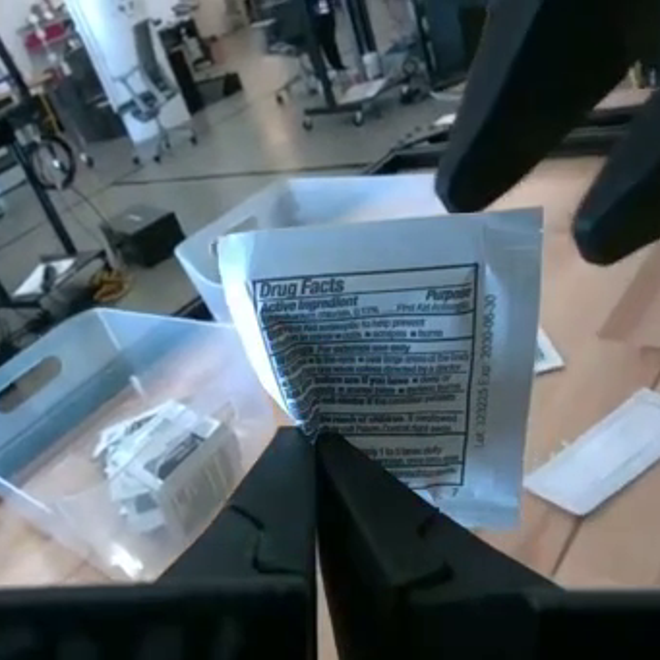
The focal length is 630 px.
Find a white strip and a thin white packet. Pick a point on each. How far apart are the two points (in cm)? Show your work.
White strip: pixel (655, 420), depth ≈ 30.2 cm
Thin white packet: pixel (384, 306), depth ≈ 9.7 cm
Gap across the image ≈ 17.6 cm
Depth gap = 30.2 - 9.7 = 20.5 cm
Distance = √(gap across the image² + depth gap²) = √(17.6² + 20.5²) = 27.0 cm
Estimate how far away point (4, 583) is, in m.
0.371
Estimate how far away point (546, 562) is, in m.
0.260
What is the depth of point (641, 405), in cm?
31.3
